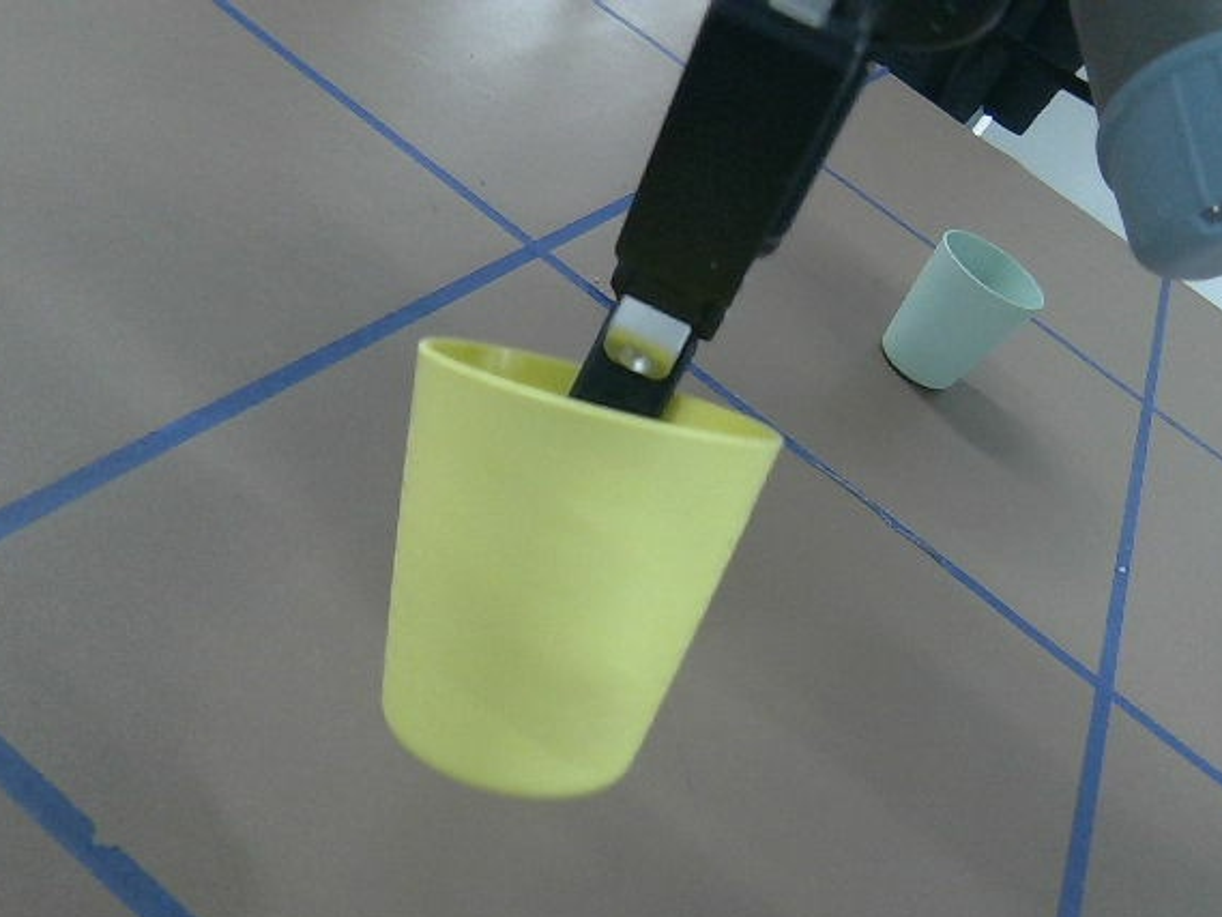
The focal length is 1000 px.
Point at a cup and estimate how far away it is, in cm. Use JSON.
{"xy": [570, 527], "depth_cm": 19.8}
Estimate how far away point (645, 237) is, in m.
0.21
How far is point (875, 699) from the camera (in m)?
0.46
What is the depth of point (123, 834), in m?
0.28
